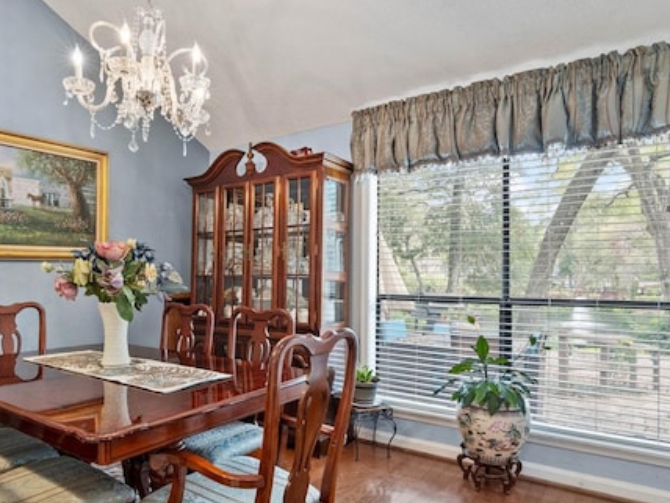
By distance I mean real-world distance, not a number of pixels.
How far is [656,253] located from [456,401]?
1.35 metres

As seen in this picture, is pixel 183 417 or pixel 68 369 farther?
pixel 68 369

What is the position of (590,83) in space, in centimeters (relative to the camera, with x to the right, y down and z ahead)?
(132, -86, 269)

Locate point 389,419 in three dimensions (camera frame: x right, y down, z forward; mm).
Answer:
(371, 1175, 3390)

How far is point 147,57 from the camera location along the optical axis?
2171 mm

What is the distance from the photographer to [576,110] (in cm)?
270

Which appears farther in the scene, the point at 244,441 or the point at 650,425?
the point at 650,425

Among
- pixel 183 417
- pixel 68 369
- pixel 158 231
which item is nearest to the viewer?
pixel 183 417

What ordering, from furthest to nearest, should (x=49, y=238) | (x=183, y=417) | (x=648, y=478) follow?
1. (x=49, y=238)
2. (x=648, y=478)
3. (x=183, y=417)

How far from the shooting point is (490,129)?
2.94 metres

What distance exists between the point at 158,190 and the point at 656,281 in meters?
3.50

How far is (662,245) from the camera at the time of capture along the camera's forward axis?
8.78ft

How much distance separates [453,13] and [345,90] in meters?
0.90

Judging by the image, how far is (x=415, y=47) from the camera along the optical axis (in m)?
2.97

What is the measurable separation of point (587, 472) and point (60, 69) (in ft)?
13.8

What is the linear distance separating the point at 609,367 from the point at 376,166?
184cm

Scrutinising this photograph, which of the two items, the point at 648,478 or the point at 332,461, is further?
the point at 648,478

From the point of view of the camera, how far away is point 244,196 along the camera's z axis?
12.0ft

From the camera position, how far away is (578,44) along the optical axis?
2705mm

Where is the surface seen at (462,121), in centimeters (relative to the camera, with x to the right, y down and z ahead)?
(76, -77, 304)

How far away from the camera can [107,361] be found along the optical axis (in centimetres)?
205

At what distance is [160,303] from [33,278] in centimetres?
105

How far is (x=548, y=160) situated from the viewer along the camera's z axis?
298 centimetres
